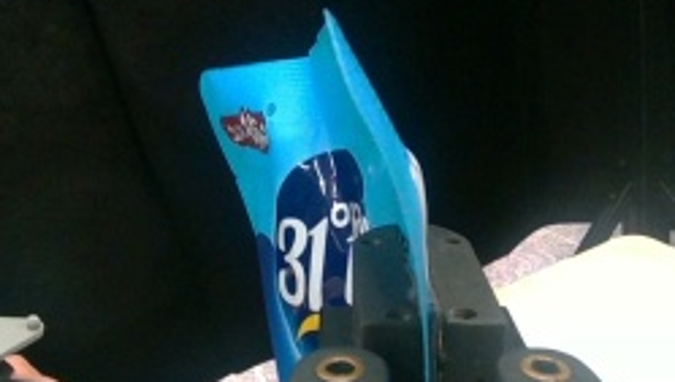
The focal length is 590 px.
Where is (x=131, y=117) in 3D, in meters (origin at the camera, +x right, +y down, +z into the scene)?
(-0.358, -0.126, 1.054)

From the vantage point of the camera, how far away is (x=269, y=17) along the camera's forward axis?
1084 millimetres

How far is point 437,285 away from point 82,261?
1109mm

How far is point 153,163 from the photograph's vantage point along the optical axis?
3.571ft

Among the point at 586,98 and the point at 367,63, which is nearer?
the point at 367,63

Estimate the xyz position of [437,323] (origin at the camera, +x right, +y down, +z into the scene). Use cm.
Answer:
(1.4, 1.8, 7.8)

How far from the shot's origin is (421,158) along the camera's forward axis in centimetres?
128.4

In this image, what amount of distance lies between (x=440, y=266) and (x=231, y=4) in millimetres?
1039

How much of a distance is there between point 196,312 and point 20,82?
526 millimetres

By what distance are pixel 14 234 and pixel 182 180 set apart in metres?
0.30

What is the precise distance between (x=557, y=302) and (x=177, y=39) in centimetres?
81.9

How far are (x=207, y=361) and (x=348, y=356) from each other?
1243 mm

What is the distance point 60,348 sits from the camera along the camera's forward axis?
1101 millimetres

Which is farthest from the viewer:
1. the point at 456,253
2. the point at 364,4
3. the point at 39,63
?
the point at 364,4

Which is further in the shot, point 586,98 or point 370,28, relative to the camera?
point 586,98

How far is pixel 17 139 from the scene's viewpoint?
98.9 centimetres

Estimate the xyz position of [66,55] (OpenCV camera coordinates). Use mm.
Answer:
(-439, -218, 990)

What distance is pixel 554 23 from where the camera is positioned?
51.06 inches

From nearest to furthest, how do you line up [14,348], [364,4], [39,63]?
[14,348], [39,63], [364,4]

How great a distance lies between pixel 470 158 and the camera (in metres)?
1.34

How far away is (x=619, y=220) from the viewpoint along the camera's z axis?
4.550 ft

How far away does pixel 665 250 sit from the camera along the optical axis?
1.650 feet

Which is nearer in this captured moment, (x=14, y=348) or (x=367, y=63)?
(x=14, y=348)
